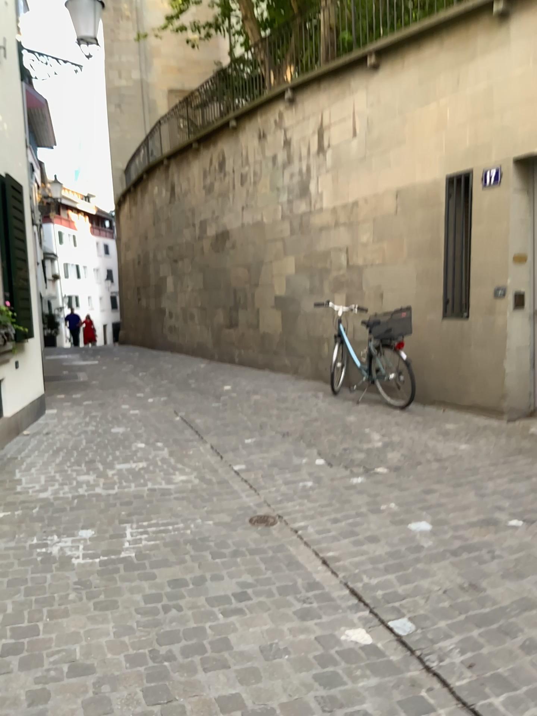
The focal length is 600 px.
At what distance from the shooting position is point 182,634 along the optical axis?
92.1 inches

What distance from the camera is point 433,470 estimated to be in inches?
165

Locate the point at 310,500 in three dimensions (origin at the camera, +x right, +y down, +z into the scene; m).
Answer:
(0.28, 0.99, 3.95)

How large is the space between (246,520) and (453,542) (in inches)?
47.1

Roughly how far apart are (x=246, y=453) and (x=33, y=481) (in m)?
1.65

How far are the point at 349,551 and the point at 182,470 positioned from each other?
1.81m

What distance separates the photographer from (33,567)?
2.90 meters

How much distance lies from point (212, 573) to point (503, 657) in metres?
1.32

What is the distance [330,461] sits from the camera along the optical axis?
180 inches

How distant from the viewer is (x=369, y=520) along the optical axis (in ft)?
11.6

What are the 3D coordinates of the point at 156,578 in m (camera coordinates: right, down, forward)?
(-0.52, 1.07, 2.80)

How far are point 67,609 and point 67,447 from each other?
8.58 ft

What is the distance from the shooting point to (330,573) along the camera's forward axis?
9.51 feet

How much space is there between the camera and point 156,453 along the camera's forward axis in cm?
494

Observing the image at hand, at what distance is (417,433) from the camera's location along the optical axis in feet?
16.4

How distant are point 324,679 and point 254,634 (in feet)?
1.11

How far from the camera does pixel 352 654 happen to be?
7.31 ft

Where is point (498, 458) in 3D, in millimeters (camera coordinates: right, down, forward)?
(1637, 771, 4262)
